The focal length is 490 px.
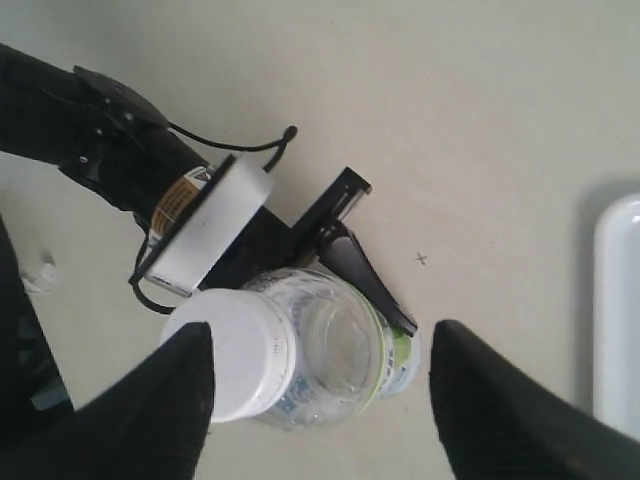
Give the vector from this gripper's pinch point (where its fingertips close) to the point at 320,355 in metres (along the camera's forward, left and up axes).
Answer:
(0.058, 0.001, -0.015)

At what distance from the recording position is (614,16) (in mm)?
363

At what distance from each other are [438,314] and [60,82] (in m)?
0.282

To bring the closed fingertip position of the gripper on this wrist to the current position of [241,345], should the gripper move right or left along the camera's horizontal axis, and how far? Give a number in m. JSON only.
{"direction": "left", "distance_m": 0.024}

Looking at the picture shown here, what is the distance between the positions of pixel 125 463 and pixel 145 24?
0.522m

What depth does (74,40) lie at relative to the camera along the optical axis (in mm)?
540

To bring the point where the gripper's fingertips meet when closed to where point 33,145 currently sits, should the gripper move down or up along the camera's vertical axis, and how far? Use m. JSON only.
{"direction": "up", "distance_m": 0.075}

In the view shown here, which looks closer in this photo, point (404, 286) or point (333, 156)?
point (404, 286)

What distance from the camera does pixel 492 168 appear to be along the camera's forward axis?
365 mm

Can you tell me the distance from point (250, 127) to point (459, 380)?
0.371 metres

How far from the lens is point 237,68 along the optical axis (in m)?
0.459

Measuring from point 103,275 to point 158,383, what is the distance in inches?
15.97

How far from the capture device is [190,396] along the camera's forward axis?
100 mm

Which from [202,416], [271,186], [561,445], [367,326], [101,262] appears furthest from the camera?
[101,262]

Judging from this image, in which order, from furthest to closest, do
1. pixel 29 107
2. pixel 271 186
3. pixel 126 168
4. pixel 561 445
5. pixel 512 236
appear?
1. pixel 512 236
2. pixel 126 168
3. pixel 29 107
4. pixel 271 186
5. pixel 561 445

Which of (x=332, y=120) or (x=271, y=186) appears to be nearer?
(x=271, y=186)

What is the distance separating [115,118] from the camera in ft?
0.981

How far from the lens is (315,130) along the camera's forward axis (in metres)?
0.419

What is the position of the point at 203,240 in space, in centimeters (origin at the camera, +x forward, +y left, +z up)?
(22.7, 5.3, -0.9)

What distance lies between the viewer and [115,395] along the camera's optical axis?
0.084 m

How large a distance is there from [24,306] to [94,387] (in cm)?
15.1

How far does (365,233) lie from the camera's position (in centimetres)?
38.4

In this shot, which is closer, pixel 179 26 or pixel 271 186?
pixel 271 186

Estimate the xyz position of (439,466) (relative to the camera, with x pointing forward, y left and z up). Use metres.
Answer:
(0.330, -0.080, -0.163)

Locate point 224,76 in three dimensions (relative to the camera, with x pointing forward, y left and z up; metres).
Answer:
(0.462, 0.088, 0.135)

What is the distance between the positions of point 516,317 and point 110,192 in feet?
0.913

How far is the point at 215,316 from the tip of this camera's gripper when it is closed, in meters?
0.044
